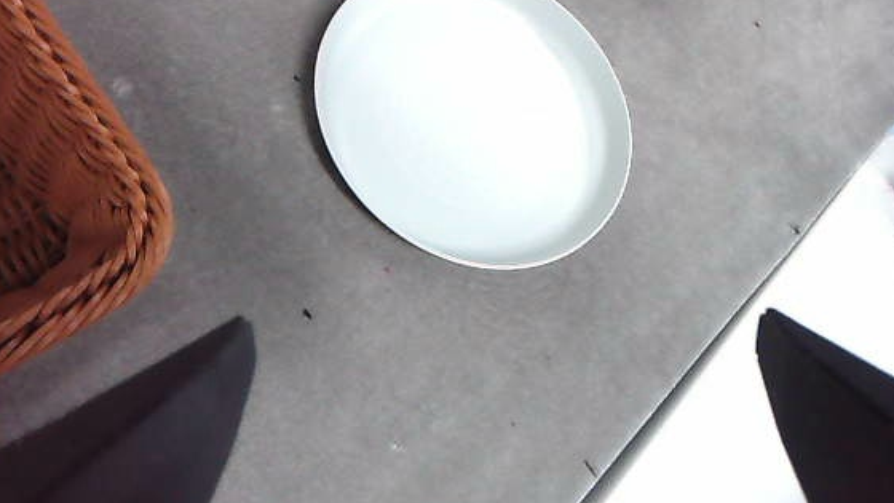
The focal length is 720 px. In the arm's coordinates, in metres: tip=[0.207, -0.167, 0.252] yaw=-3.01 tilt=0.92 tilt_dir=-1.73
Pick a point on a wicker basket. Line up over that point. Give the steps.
Wicker basket: pixel (79, 222)
Spot straight below the gripper: (322, 475)
Error right in the image ≈ -0.110 m
Error up in the image ≈ 0.086 m
Image right, in the arm's axes = (cos(yaw), sin(yaw)) = (cos(-3.01), sin(-3.01)) = (-0.991, -0.131)
Image up, in the arm's axes = (-sin(yaw), cos(yaw)) = (0.131, -0.991)
Move = error right × image right + error up × image up = -0.110 × (-0.991, -0.131) + 0.086 × (0.131, -0.991) = (0.120, -0.071) m
Target = tip + move = (0.207, -0.167) + (0.120, -0.071) = (0.327, -0.238) m
Distance to move = √(0.120² + (-0.071)²) = 0.139 m
Lined up to begin with (within 0.02 m)? 0.139 ≥ 0.02, so no
